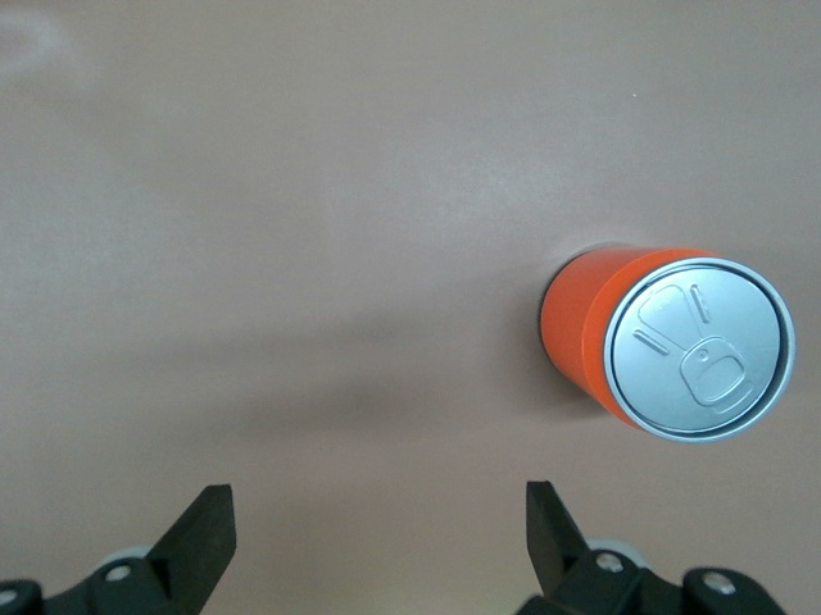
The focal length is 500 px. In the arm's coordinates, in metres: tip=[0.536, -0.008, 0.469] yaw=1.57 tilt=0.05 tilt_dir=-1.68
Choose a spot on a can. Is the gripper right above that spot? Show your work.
Can: pixel (667, 340)
Where the gripper would land: (418, 315)
Gap right in the image ≈ 0.222 m
Gap up in the image ≈ 0.000 m
Image right, in the arm's axes = (cos(yaw), sin(yaw)) = (cos(1.57), sin(1.57)) = (0.001, 1.000)
Image up, in the arm's axes = (-sin(yaw), cos(yaw)) = (-1.000, 0.001)
Move = gap right · image right + gap up · image up = 0.222 · (0.001, 1.000) + 0.000 · (-1.000, 0.001) = (0.000, 0.222) m
Goal = tip + move = (0.536, -0.008) + (0.000, 0.222) = (0.536, 0.214) m
Distance to move = √(0.000² + 0.222²) = 0.222 m
Lined up (within 0.02 m)? 0.222 ≥ 0.02, so no
